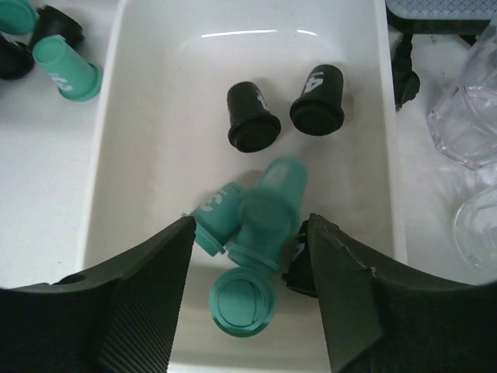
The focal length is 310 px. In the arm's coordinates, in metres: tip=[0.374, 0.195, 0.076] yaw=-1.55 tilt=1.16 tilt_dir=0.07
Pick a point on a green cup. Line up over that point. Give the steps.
Green cup: pixel (78, 78)
Going straight down, the gripper lands at: (248, 234)
Offset right in the picture ~ -0.132 m
Offset up in the picture ~ 0.123 m
Picture right, in the arm's axes = (cos(yaw), sin(yaw)) = (cos(-1.55), sin(-1.55)) = (0.021, -1.000)
Picture up, in the arm's axes = (-sin(yaw), cos(yaw)) = (1.000, 0.021)
Move = offset right * picture right + offset up * picture up = -0.132 * (0.021, -1.000) + 0.123 * (1.000, 0.021) = (0.120, 0.135) m
Goal = tip + move = (0.374, 0.195) + (0.120, 0.135) = (0.494, 0.330) m
Distance to move = sqrt(0.120**2 + 0.135**2) = 0.181 m
Lined up already (within 0.02 m)? 0.181 >= 0.02, so no
